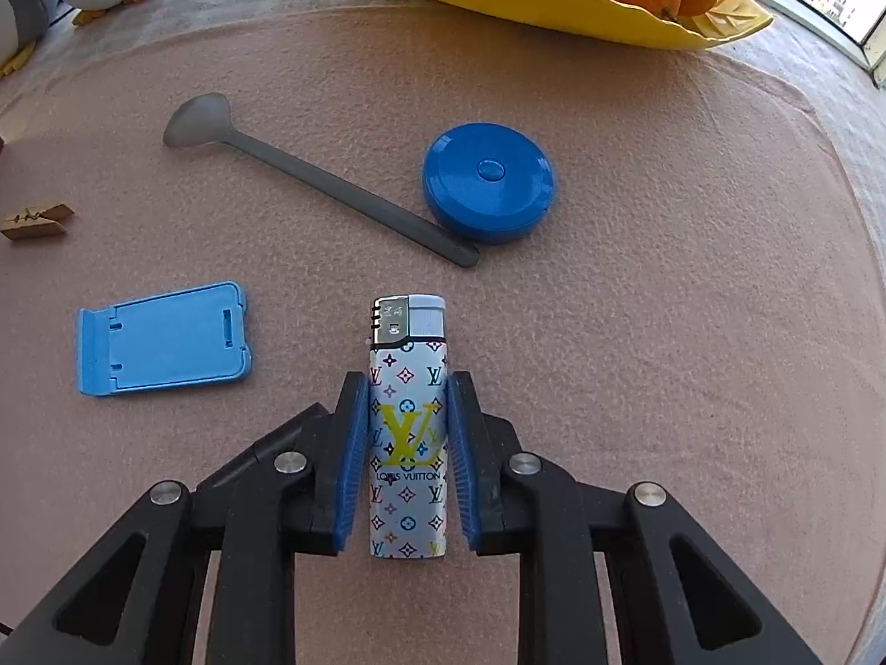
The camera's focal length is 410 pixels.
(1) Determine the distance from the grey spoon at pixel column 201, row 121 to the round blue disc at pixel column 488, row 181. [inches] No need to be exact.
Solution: 5 in.
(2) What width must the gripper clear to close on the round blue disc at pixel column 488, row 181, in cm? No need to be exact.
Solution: 5 cm.
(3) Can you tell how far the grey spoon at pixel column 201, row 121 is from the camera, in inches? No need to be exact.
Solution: 7 in.
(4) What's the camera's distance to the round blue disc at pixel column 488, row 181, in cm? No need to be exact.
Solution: 14 cm.
